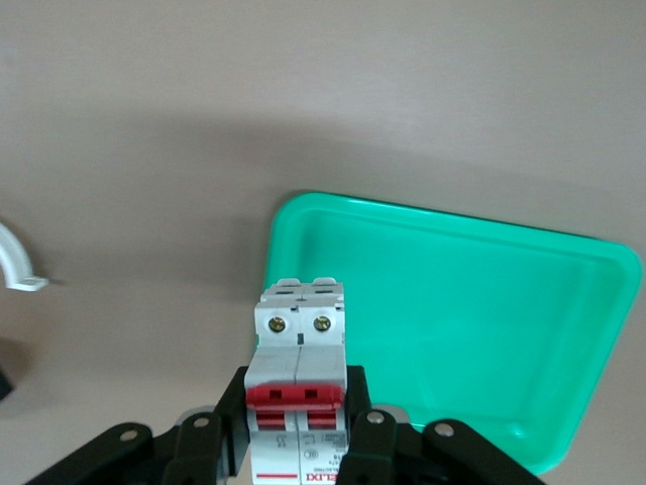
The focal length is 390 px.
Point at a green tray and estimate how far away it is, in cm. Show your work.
Position in the image: (486, 323)
Endpoints: (270, 242), (602, 368)
Size in pixels = sqrt((602 - 270)^2 + (368 - 242)^2) = 355 px
Real size: about 33.9 cm
Distance = focal length * real size / size in pixels = 390 * 33.9 / 355 = 37.2 cm
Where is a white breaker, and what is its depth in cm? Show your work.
Position in the image: (297, 374)
Endpoints: (245, 382), (346, 380)
Size in pixels = sqrt((346 - 245)^2 + (382 - 380)^2) = 101 px
Real size: about 3.6 cm
Distance = focal length * real size / size in pixels = 390 * 3.6 / 101 = 13.9 cm
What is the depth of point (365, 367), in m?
0.41
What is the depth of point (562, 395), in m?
0.40
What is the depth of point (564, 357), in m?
0.40
